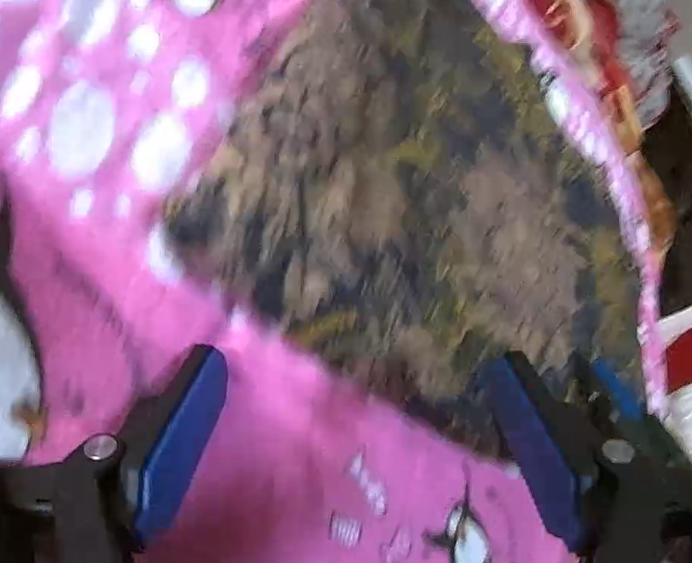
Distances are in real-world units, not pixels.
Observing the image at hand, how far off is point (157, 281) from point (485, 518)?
17.1cm

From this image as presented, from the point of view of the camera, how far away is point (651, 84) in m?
1.022

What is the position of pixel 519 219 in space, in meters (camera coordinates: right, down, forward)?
(0.099, -0.034, 0.251)

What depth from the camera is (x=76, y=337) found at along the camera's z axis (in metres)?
0.088

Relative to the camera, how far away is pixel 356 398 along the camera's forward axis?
147mm

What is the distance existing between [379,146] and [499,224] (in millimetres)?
90

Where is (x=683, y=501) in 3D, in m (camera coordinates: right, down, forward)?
(0.064, 0.044, 0.064)

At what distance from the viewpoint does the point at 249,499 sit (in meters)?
0.111

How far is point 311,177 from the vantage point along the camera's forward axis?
0.147 m

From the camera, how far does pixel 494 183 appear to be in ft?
0.793

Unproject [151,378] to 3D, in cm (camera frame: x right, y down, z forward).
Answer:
(-4.5, 2.3, 10.0)

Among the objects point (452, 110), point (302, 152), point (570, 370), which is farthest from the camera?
point (570, 370)

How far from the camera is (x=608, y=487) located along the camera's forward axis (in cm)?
6.8

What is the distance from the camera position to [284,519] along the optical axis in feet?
0.382

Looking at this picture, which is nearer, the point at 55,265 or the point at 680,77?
the point at 55,265

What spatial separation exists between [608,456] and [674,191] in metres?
1.506

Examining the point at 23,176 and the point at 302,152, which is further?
the point at 302,152

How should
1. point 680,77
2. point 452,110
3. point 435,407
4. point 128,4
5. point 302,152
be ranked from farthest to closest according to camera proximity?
point 680,77 > point 452,110 > point 435,407 > point 302,152 > point 128,4

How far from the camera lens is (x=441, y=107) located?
0.218 m

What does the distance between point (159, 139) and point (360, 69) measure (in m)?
0.097

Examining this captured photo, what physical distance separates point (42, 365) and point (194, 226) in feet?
0.177

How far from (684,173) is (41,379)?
1.599 metres

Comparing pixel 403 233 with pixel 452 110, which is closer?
pixel 403 233
